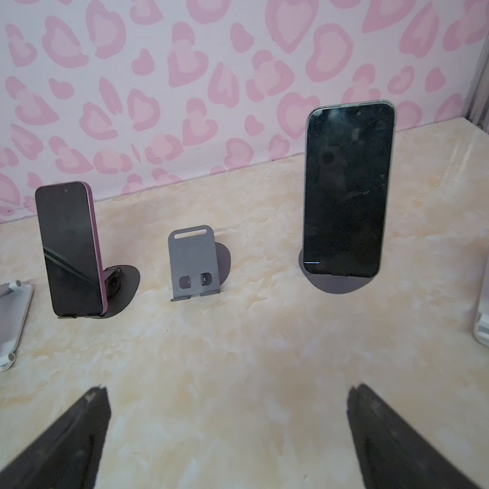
From where the picture was taken, the grey stand at <330, 287> is about 30.6cm away.
The real width of the phone at <349, 141> is roughly 7.0cm.
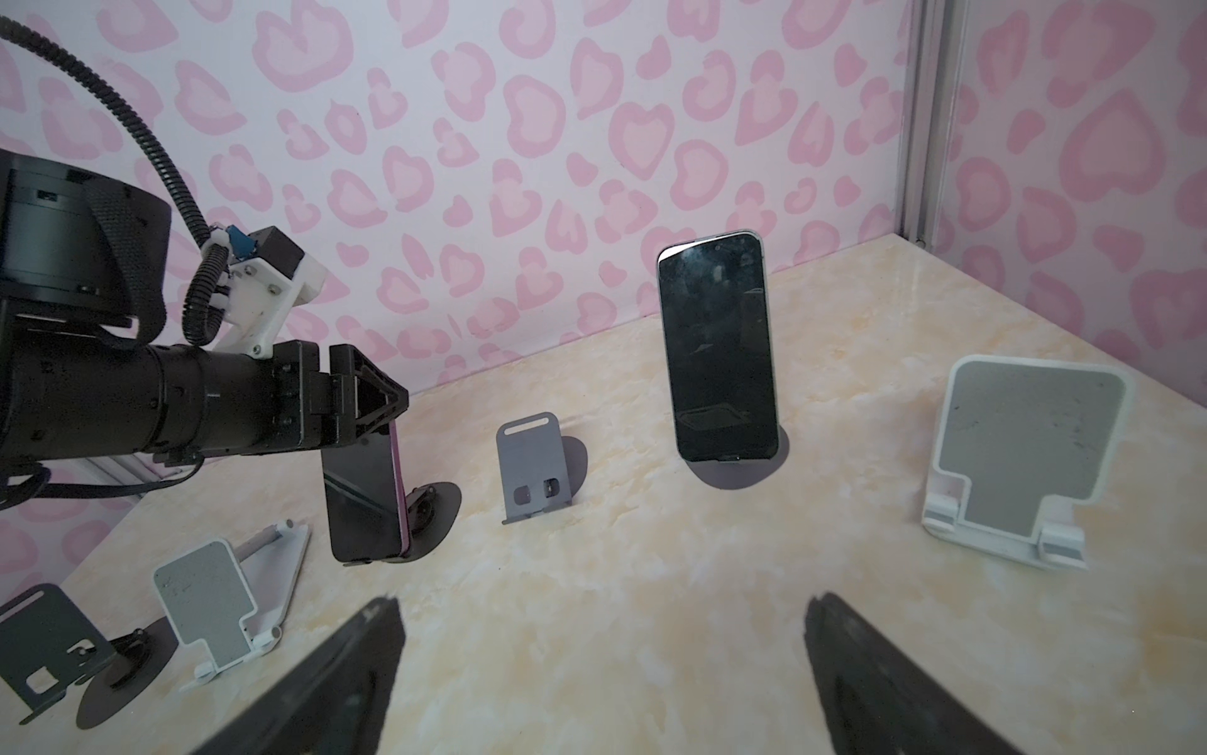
From where the picture was taken, the grey stand at <727, 475> is about 33.5cm away.
